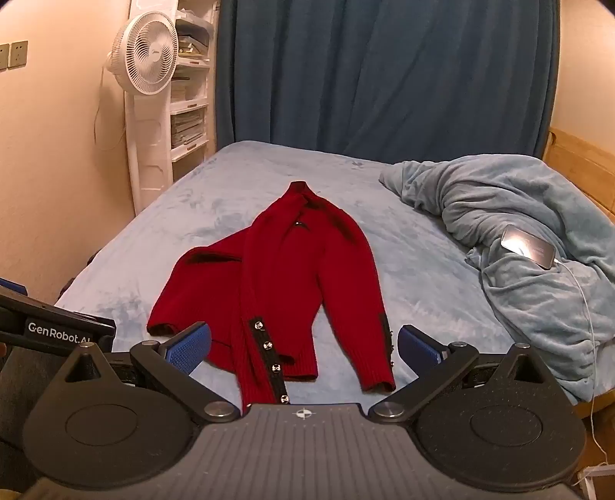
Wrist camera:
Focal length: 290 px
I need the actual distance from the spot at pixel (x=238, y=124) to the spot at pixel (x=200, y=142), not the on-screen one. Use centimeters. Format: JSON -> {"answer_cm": 24.9}
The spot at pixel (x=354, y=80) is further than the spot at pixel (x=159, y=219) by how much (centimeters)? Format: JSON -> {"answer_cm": 60.1}
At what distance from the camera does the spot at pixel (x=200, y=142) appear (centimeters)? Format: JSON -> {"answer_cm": 148.7}
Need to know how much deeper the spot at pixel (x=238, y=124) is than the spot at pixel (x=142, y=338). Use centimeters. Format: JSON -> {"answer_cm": 110.7}
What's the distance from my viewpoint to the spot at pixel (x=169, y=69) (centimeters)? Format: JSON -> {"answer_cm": 87.4}
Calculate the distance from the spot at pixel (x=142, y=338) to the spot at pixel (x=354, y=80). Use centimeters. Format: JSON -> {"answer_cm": 157.7}
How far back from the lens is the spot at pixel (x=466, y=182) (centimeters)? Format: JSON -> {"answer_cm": 81.1}
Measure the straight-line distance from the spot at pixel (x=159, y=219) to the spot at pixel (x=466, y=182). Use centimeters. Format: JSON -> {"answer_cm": 96.2}
